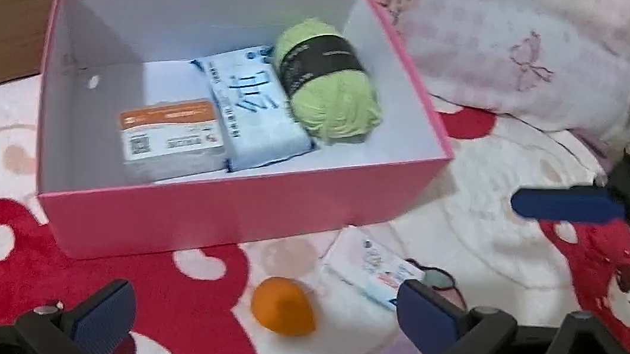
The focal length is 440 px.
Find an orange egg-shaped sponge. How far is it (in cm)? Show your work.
Position in the image: (284, 306)
Edge pixels: (250, 307), (313, 307)
Size in the image = 313 - 250 = 63 px
Physical size ~ 4.5 cm
Depth = focal length * physical size / size in the image = 440 * 4.5 / 63 = 31.4 cm
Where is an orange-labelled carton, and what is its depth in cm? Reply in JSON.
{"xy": [171, 142], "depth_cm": 34.3}
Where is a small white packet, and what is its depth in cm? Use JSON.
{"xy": [371, 269], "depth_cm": 34.1}
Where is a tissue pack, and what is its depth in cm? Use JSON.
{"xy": [253, 108], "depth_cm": 38.9}
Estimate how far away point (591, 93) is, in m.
0.44
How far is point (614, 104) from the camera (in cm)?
45.5
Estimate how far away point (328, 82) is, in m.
0.37
